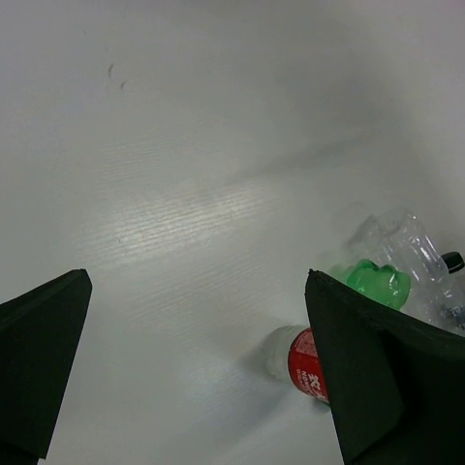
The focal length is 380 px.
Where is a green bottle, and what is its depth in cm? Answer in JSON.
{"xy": [385, 285], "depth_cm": 39.0}
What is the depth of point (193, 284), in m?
0.357
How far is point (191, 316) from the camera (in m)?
0.353
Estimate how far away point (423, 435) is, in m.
0.069
